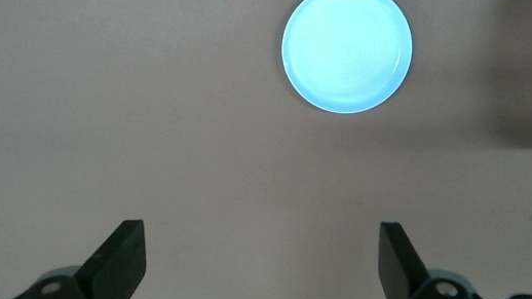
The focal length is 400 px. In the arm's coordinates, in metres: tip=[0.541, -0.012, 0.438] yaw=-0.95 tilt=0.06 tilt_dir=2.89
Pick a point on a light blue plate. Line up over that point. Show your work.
Light blue plate: at (346, 47)
Going straight down, the gripper lands at: (292, 98)
Gap right in the image ~ 0.080 m
Gap up in the image ~ 0.076 m
Image right, in the arm's axes = (cos(yaw), sin(yaw)) = (cos(-0.95), sin(-0.95)) = (0.582, -0.813)
Image up, in the arm's axes = (-sin(yaw), cos(yaw)) = (0.813, 0.582)
Move = gap right * image right + gap up * image up = 0.080 * (0.582, -0.813) + 0.076 * (0.813, 0.582) = (0.108, -0.021) m
Goal = tip + move = (0.541, -0.012) + (0.108, -0.021) = (0.649, -0.033) m
Distance to move = sqrt(0.108**2 + (-0.021)**2) = 0.110 m
Lined up before moving (within 0.02 m)? 0.110 >= 0.02, so no
